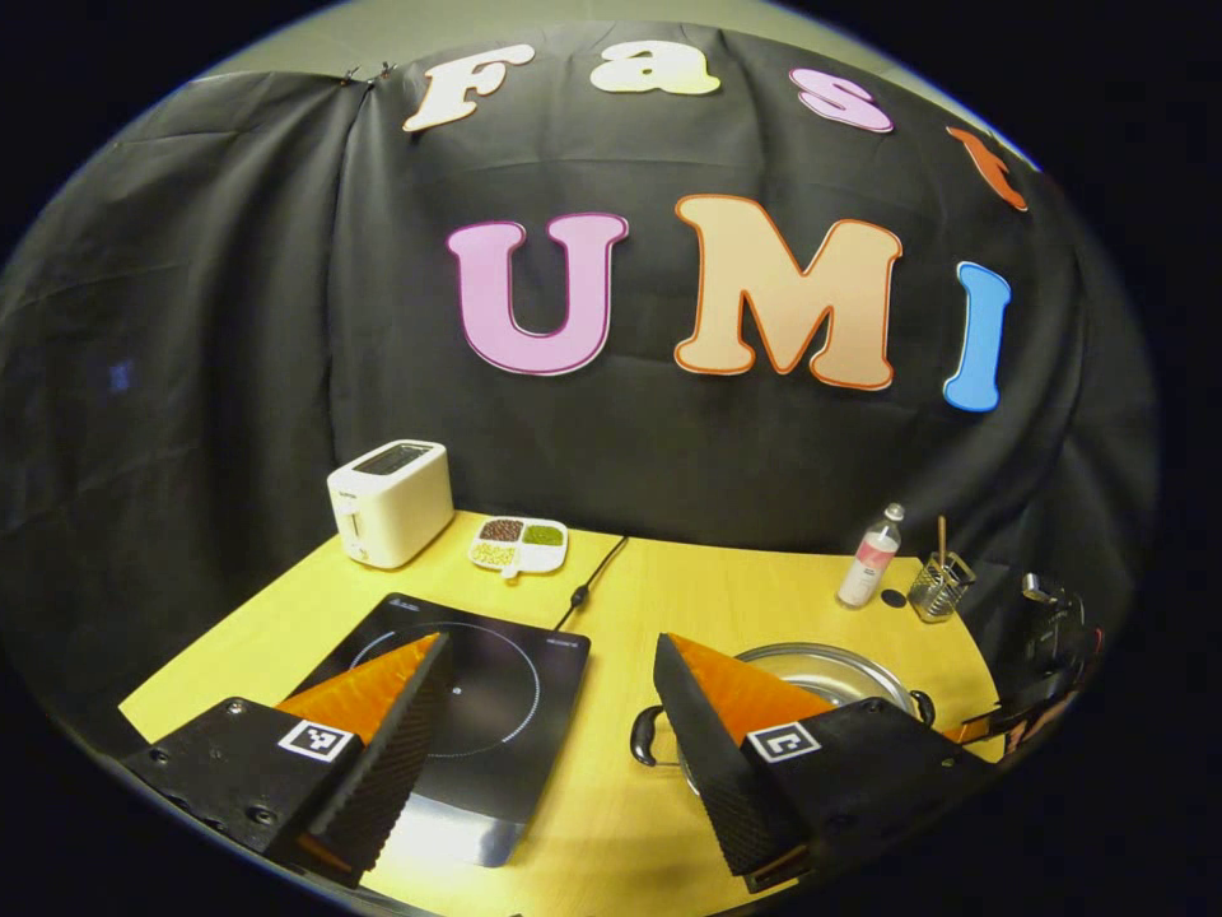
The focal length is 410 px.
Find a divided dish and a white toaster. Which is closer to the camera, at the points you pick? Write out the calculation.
Divided dish: at (517, 545), depth ≈ 64.0 cm
White toaster: at (388, 501), depth ≈ 53.7 cm
Compare the depths: 53.7 < 64.0
Answer: white toaster
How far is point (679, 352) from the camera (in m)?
0.529
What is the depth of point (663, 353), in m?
0.544
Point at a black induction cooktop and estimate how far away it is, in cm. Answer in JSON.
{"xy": [504, 713], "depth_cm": 30.6}
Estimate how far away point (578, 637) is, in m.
0.407
